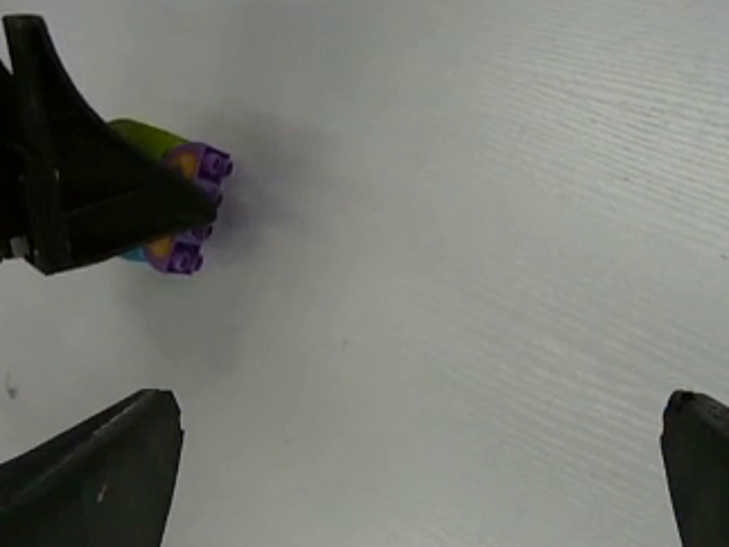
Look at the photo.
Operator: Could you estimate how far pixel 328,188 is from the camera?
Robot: About 424 mm from the camera.
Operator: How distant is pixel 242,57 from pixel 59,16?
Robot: About 182 mm, straight-line.
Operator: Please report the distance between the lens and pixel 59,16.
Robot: 588 mm or so.
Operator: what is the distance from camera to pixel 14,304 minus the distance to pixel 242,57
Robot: Close to 81 mm.
